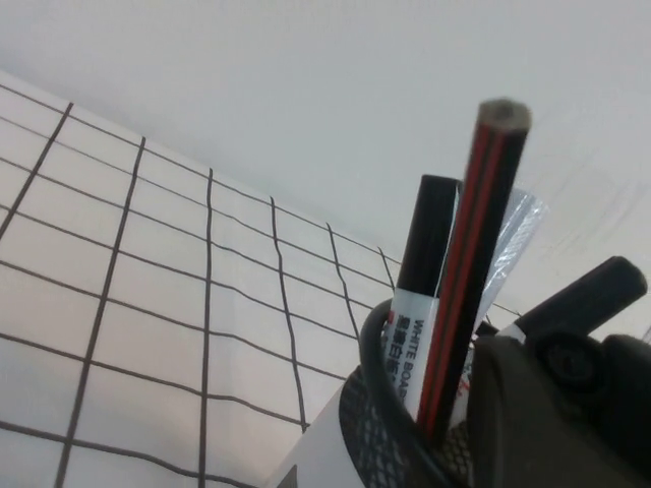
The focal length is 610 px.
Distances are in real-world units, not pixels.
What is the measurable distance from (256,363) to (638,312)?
41.5 cm

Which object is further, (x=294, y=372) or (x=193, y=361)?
(x=294, y=372)

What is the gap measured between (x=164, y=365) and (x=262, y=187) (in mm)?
222

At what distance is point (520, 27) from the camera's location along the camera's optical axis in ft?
1.367

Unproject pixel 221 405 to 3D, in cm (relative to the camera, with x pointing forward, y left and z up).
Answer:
(25.7, 4.1, -6.4)

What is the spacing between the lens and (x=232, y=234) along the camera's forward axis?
385mm

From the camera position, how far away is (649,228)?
1.687 ft

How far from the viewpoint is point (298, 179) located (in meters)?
0.457

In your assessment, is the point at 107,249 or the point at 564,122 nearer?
the point at 107,249

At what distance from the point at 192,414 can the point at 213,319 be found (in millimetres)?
66

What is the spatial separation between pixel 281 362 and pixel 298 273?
9.5cm

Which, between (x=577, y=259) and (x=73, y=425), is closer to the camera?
(x=73, y=425)

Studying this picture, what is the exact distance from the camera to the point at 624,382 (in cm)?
9.5

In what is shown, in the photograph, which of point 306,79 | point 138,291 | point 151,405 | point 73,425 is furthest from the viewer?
point 306,79

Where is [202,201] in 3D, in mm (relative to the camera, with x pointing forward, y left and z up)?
(400, 76, 33)

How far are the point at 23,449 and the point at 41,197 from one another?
153mm

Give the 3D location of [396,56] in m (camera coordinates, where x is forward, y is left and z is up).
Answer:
(0.418, -0.052, 0.133)

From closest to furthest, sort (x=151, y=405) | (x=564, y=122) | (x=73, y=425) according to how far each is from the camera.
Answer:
(x=73, y=425) → (x=151, y=405) → (x=564, y=122)

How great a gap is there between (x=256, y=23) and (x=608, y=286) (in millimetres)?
290

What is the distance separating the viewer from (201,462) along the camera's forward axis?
0.227 m

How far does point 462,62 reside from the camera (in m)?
0.425

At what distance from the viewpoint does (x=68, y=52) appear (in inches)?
15.57

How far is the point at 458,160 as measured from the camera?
463mm
